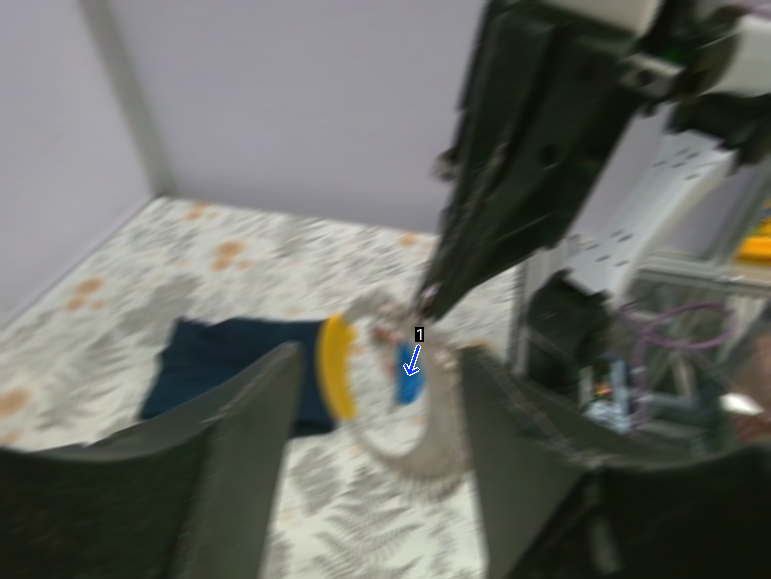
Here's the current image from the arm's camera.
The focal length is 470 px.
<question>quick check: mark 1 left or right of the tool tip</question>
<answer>right</answer>
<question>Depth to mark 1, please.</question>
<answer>roughly 22.1 centimetres</answer>
